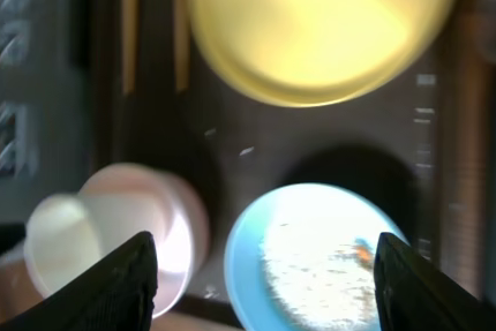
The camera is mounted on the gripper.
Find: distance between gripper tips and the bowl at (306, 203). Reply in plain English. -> Roughly 7.4 in.
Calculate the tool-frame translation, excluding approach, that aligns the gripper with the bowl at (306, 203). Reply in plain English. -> Move the gripper 1.3 in right and 3.8 in down.
